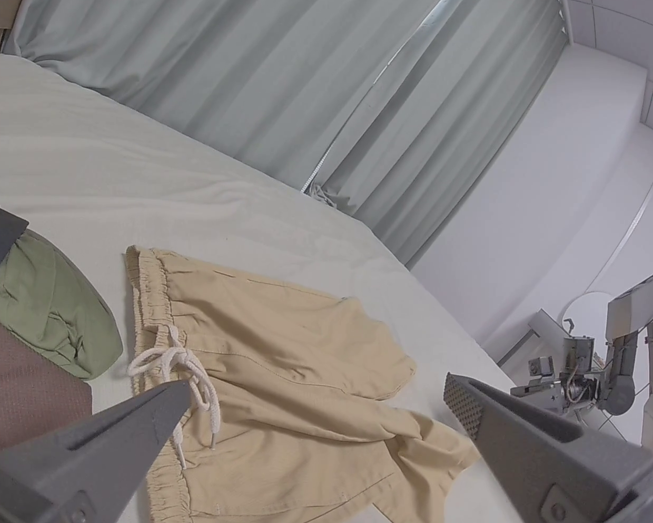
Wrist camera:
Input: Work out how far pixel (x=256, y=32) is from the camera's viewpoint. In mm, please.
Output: 804 mm.
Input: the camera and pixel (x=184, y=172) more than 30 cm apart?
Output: Yes.
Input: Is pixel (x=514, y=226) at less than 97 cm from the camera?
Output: No.
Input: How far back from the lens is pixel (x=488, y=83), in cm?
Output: 144.8 cm.
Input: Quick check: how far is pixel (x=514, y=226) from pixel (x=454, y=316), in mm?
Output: 877 mm.
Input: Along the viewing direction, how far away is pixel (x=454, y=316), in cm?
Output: 217.9 cm.
